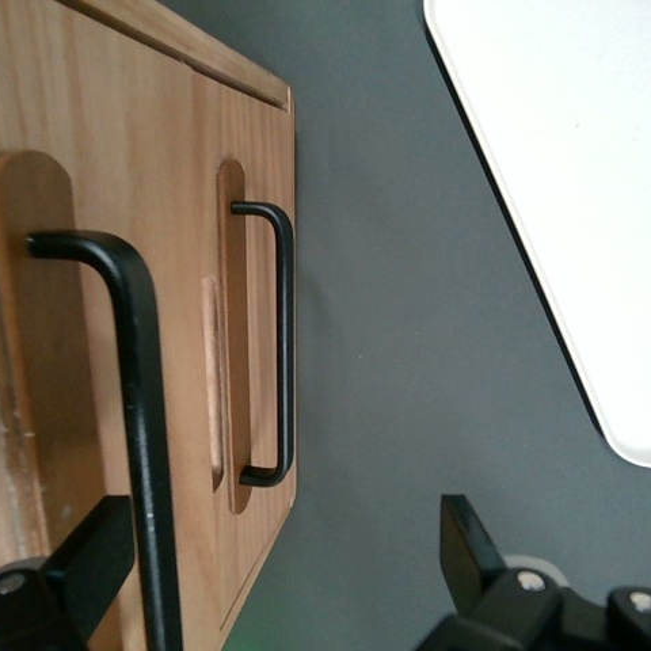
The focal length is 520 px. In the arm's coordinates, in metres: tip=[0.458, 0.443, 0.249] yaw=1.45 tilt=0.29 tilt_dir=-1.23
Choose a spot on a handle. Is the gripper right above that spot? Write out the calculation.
Handle: pixel (262, 478)
Spot straight below the gripper: (389, 308)
Gap right in the picture ≈ -0.059 m
Gap up in the picture ≈ -0.077 m
Picture right, in the arm's axes = (cos(yaw), sin(yaw)) = (cos(1.45), sin(1.45)) = (0.121, 0.993)
Picture up, in the arm's axes = (-sin(yaw), cos(yaw)) = (-0.993, 0.121)
Move = gap right × picture right + gap up × picture up = -0.059 × (0.121, 0.993) + (-0.077) × (-0.993, 0.121) = (0.069, -0.068) m
New position = tip + move = (0.458, 0.443) + (0.069, -0.068) = (0.527, 0.375) m
Length of the move = √(0.069² + (-0.068)²) = 0.097 m
Lined up (within 0.02 m)? 0.097 ≥ 0.02, so no
